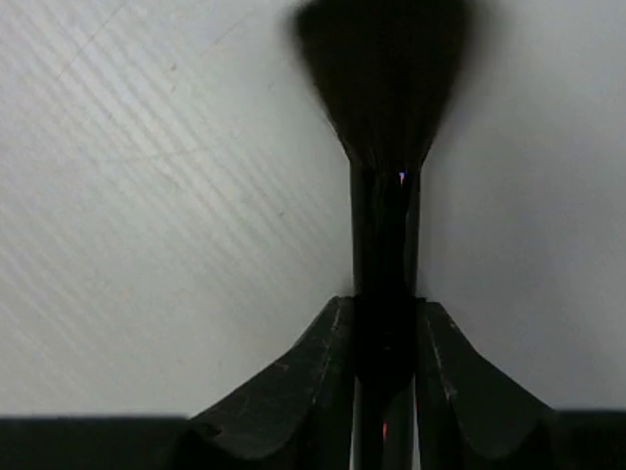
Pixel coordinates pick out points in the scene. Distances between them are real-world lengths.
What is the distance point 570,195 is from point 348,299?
0.180 feet

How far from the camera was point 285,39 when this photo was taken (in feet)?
0.440

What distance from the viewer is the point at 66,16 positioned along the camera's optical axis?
0.139m

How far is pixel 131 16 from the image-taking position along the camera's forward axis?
0.137 metres

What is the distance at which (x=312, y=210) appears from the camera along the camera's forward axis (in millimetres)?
144

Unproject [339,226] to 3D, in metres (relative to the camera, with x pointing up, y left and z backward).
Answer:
(0.002, -0.006, -0.144)

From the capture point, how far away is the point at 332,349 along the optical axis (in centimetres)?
10.7

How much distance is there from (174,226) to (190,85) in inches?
1.27

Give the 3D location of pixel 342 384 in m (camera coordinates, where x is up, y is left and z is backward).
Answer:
(-0.024, -0.005, -0.104)

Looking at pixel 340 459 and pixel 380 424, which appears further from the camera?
pixel 380 424

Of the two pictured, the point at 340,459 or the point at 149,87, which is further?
the point at 149,87

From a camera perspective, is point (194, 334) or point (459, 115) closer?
point (459, 115)

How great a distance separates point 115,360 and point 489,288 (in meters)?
0.093

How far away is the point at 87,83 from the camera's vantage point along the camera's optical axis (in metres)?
0.142

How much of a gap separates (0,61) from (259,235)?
0.221 ft

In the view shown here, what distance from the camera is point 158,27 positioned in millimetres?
137

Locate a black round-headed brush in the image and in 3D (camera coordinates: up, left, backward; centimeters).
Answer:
(382,50), at (3.8, -1.5, -12.9)

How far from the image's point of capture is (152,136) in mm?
144
